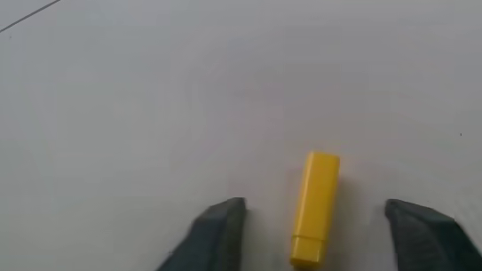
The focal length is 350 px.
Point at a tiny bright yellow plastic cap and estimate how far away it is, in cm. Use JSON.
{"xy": [314, 207], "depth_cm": 9.6}
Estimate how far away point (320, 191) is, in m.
0.10
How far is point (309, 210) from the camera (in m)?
0.10
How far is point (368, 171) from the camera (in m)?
0.11
